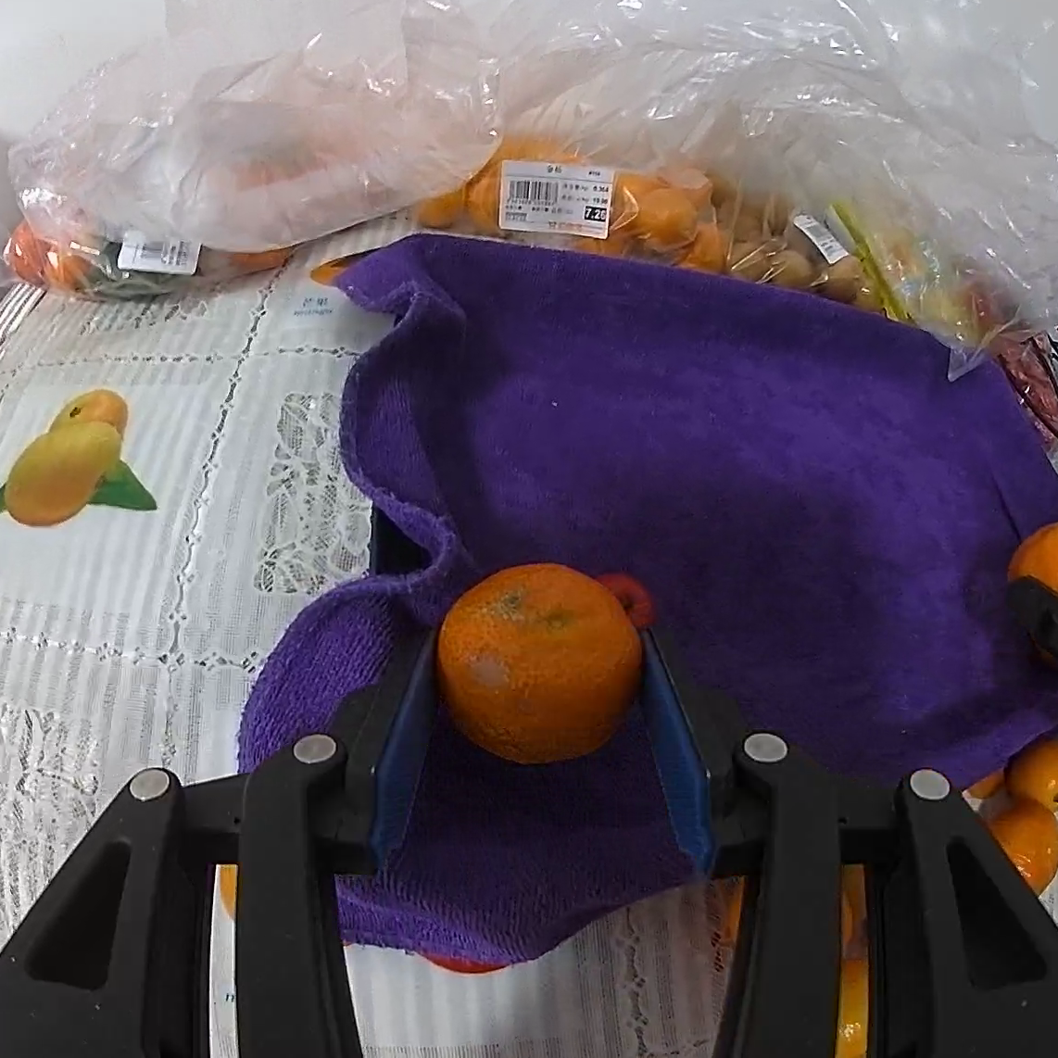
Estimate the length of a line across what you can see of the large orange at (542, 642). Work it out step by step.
Physical span ≈ 4.1 cm
Endpoints: (522, 763), (556, 563)
Span in pixels = √((556 − 522)² + (763 − 563)²) = 203 px
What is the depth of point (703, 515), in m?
0.189
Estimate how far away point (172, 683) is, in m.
0.130
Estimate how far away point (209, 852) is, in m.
0.062
